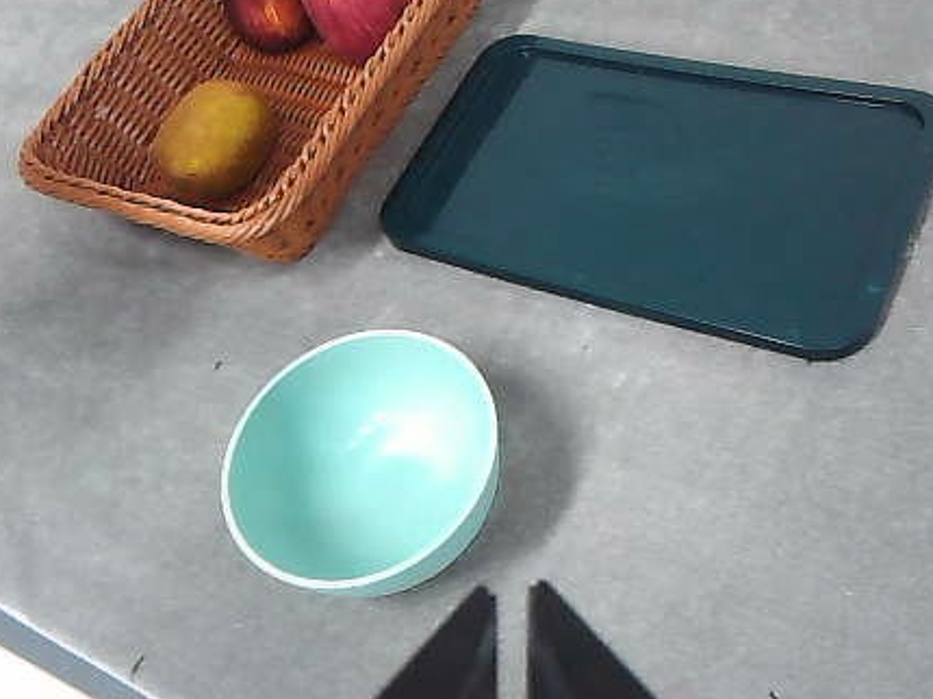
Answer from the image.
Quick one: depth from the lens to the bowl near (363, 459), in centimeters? around 46.4 cm
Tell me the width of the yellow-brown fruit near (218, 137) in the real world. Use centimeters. around 7.3 cm
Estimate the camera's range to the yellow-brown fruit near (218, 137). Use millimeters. around 539 mm
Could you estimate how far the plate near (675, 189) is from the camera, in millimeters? around 504 mm
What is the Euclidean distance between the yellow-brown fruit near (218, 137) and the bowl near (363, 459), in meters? around 0.207 m
